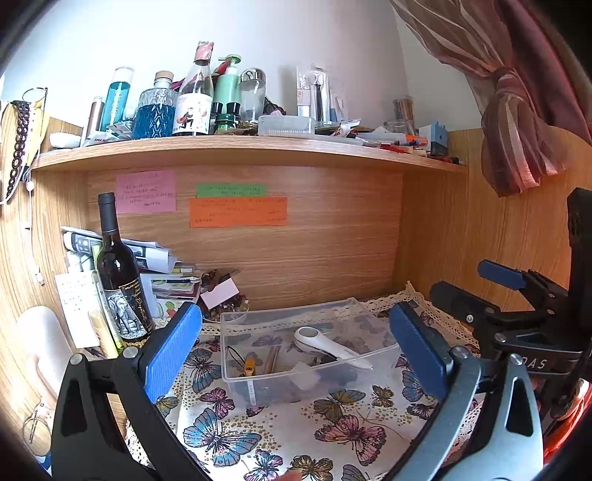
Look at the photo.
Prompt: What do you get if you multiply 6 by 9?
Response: Multiplying 6 by 9 gives 54.

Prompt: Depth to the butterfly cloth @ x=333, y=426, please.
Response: ~0.218 m

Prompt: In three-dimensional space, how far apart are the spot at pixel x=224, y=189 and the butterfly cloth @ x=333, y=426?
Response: ~0.450 m

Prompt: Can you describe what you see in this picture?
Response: Two black gripper arms with blue pads reach toward a wooden corner unit with a curved shelf of bottles, paper notes on the back panel, and a clear plastic bin on a butterfly-patterned cloth.

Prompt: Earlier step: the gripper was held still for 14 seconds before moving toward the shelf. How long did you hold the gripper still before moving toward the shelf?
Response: I held it still for 14 seconds.

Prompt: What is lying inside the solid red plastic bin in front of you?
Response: The bin is clear rather than solid red, and it holds a white-handled object along with a few other small items.

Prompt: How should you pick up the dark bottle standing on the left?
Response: I should grip it firmly around its body and keep it upright, since it may be glass and could break if dropped.

